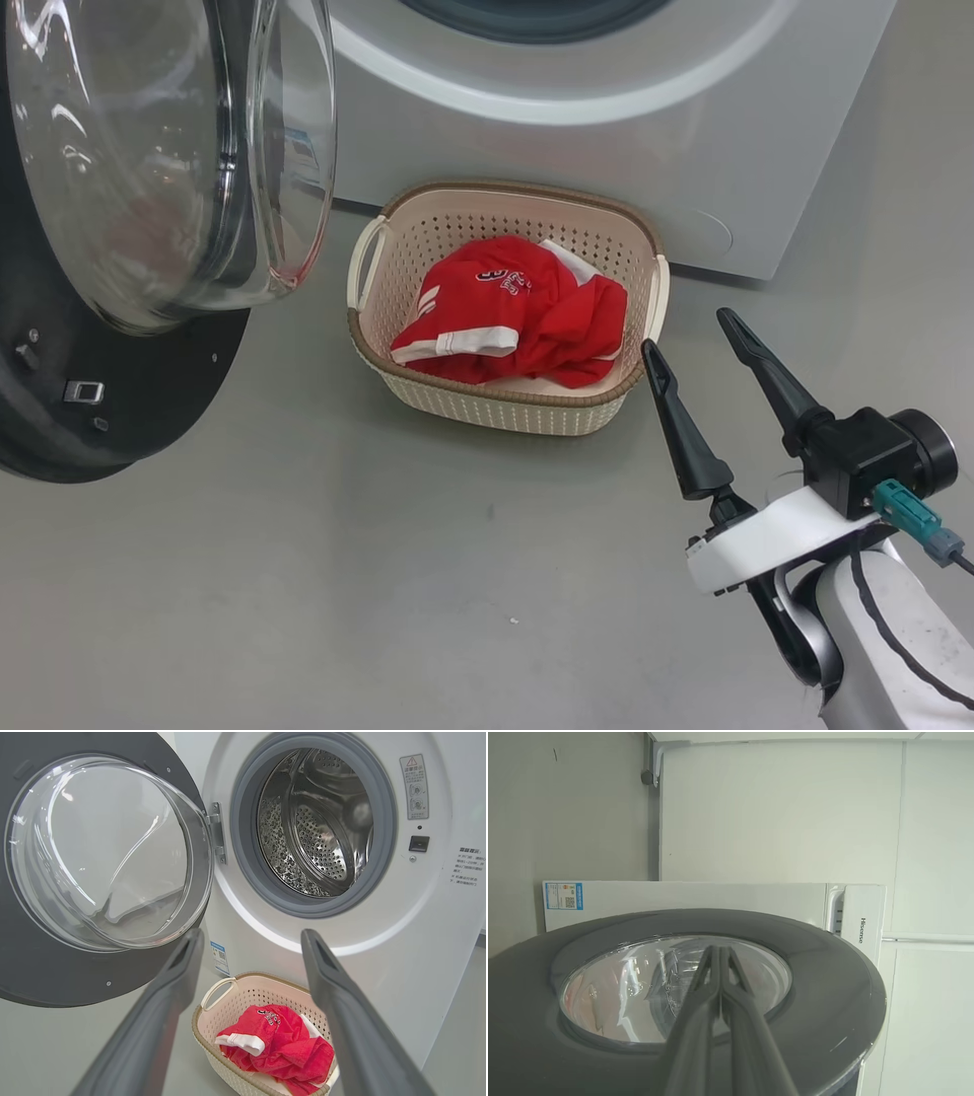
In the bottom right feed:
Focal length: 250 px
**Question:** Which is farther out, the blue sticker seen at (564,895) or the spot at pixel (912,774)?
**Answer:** The spot at pixel (912,774)

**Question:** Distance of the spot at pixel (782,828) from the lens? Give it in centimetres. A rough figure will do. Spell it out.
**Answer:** One hundred four centimetres

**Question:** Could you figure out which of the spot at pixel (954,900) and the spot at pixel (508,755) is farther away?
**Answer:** The spot at pixel (954,900)

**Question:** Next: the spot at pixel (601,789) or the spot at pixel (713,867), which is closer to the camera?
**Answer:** The spot at pixel (601,789)

